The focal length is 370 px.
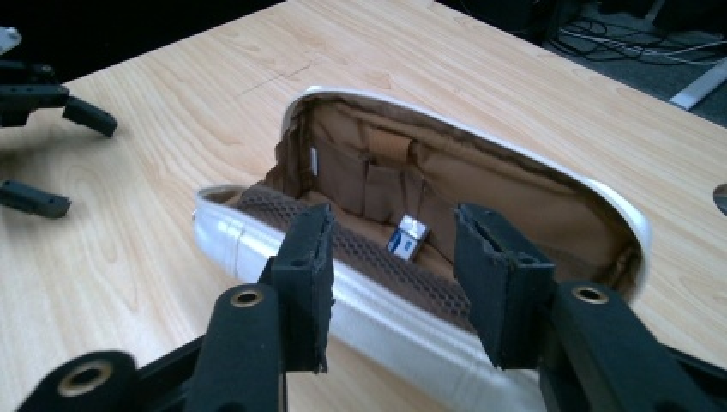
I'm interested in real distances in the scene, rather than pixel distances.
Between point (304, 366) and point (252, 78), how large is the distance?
14.89 inches

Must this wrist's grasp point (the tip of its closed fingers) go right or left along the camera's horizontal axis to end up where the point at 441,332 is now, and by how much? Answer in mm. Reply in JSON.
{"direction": "right", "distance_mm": 21}

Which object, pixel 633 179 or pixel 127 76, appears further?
pixel 127 76

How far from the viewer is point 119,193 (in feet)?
1.003

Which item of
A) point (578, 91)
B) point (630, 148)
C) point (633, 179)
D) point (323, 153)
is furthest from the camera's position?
point (578, 91)

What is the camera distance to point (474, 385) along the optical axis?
138 mm

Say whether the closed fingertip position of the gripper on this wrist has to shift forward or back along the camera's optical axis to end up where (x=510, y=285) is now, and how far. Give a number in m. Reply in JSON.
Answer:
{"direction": "back", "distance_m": 0.040}

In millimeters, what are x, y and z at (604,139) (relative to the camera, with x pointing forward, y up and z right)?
(334, 59, 218)

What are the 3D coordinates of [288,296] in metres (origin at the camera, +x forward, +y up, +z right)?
(0.073, -0.018, -0.014)

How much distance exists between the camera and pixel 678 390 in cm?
4.8

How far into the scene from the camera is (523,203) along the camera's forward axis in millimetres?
191

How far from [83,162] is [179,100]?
0.105 m

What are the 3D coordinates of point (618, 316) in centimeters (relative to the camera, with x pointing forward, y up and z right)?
(6.2, -1.9, 4.3)

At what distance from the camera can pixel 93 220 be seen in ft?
0.950

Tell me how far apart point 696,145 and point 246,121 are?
16.13 inches

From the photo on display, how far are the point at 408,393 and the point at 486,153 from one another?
13.9cm

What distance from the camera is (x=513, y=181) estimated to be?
188mm

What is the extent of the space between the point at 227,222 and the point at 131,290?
0.129 metres

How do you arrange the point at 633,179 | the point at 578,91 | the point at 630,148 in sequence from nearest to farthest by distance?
the point at 633,179, the point at 630,148, the point at 578,91

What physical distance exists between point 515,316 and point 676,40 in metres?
2.369

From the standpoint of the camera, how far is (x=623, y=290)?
0.177 metres

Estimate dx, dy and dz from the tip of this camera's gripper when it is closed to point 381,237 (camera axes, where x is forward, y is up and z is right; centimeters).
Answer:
(15.2, -1.6, 0.4)

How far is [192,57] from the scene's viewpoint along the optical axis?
42.6 centimetres

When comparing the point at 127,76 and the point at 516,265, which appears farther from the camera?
the point at 127,76

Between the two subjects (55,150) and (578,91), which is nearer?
(55,150)

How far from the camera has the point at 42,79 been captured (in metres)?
0.313

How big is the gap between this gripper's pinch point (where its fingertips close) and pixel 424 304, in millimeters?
54
